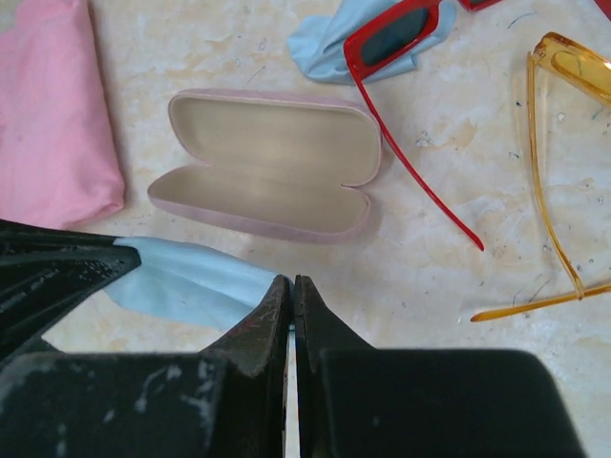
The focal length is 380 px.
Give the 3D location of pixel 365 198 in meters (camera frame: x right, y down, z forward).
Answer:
(0.040, -0.022, 0.251)

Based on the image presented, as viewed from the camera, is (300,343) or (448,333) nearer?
(300,343)

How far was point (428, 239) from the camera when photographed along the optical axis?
0.25 metres

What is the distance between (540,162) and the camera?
0.23 meters

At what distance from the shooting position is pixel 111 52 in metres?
0.36

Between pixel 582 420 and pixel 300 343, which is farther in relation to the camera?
pixel 582 420

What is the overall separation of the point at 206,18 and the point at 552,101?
0.918ft

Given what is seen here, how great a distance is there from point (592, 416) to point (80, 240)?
0.949 feet

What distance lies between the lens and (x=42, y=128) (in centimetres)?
33.5

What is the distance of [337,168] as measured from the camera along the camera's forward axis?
27.0cm

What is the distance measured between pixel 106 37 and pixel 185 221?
211mm

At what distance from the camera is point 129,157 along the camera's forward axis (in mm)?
335

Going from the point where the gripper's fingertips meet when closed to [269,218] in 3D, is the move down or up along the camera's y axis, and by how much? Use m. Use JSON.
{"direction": "up", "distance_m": 0.030}

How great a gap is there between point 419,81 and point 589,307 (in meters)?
0.18

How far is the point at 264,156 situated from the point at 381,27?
121 millimetres

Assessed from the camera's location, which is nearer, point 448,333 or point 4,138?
point 448,333

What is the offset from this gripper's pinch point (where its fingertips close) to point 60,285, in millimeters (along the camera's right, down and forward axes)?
(-111, 5, 25)

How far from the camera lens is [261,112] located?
255 mm

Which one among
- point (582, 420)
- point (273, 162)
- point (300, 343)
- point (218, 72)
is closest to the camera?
point (300, 343)

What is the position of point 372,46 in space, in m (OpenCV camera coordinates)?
(0.044, -0.122, 0.245)

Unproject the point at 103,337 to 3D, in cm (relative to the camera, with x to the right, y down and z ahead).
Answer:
(-17.6, 9.2, 32.3)

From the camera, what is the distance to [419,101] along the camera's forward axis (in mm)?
260

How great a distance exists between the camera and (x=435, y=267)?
0.24 metres

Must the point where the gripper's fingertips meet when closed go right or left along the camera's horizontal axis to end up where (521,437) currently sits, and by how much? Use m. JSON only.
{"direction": "right", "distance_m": 0.021}

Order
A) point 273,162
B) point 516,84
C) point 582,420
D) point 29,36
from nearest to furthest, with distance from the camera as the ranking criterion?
point 582,420 < point 516,84 < point 273,162 < point 29,36

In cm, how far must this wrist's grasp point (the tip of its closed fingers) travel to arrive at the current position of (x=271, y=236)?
8.6
